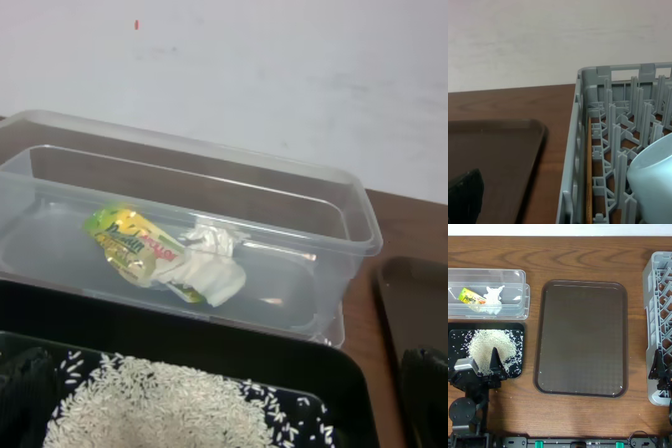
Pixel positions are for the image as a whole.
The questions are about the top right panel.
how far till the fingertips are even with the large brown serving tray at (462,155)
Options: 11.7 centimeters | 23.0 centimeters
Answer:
23.0 centimeters
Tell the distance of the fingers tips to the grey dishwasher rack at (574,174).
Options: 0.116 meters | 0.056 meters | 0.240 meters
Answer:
0.116 meters
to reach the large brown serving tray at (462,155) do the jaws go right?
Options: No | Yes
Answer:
No
